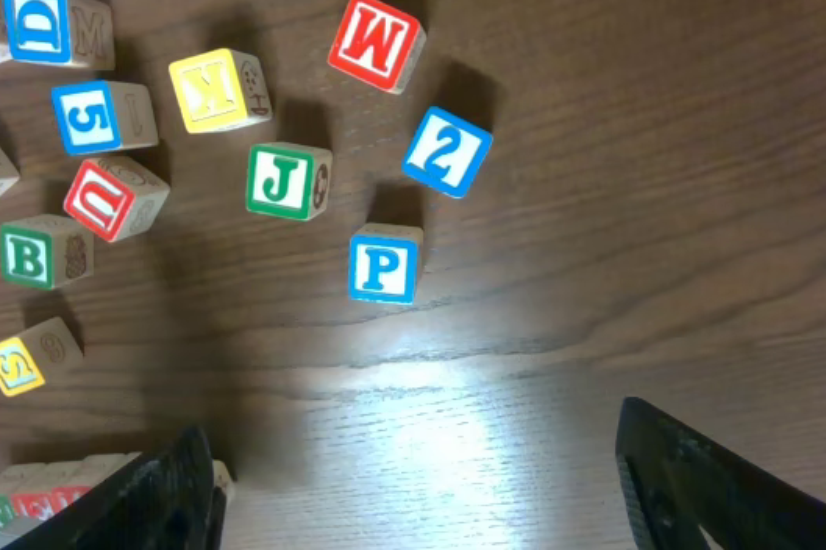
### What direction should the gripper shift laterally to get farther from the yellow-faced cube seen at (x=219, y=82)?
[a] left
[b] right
[b] right

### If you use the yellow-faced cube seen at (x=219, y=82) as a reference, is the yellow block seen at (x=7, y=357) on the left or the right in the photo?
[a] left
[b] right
[a] left

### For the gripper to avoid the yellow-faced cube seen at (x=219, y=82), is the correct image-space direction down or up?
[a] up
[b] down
[b] down

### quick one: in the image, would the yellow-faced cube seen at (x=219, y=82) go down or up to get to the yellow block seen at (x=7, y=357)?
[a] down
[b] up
[a] down

